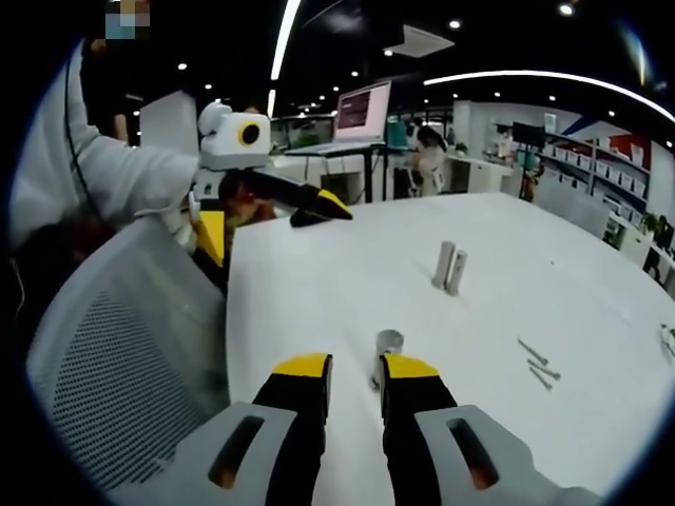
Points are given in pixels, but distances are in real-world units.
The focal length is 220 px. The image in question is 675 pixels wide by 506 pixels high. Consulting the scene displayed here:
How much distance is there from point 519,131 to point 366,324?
4.063 metres

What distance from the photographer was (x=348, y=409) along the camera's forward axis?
154 mm

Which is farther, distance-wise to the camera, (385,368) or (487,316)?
(487,316)

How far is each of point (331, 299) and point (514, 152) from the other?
4520 millimetres

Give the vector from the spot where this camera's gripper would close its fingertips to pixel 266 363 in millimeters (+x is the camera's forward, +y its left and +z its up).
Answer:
(69, 85, -44)

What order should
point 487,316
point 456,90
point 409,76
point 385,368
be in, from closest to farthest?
point 385,368 < point 487,316 < point 409,76 < point 456,90

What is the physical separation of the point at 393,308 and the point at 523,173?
13.279 ft

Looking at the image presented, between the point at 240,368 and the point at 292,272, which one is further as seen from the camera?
the point at 292,272

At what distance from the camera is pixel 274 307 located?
10.62 inches

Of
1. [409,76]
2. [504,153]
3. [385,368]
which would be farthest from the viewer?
[504,153]

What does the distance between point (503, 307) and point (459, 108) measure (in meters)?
5.926

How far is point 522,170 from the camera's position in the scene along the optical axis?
269.5 cm

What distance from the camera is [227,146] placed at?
18.0cm

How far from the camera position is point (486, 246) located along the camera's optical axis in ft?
1.321

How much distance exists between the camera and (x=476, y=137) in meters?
4.075

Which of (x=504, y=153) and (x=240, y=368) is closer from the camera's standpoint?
(x=240, y=368)

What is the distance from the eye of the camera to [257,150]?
8.05 inches

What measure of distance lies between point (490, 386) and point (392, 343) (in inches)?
4.85

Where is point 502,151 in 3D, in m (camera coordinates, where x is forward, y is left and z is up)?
(3.194, -2.994, 2.048)

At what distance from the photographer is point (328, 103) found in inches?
171.28

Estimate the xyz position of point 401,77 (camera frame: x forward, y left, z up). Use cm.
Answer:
(140.3, -45.5, 152.7)

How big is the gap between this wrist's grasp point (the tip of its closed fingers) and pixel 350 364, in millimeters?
82

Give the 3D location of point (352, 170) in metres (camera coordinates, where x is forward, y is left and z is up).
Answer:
(2.008, -0.048, 0.823)

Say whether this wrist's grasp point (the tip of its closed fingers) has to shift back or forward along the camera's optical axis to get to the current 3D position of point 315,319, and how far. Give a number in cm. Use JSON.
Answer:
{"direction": "forward", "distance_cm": 12.5}

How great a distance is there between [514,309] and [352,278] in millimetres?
240

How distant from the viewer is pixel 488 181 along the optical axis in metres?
2.696

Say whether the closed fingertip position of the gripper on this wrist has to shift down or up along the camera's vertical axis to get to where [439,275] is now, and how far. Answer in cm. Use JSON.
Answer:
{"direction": "up", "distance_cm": 3.6}
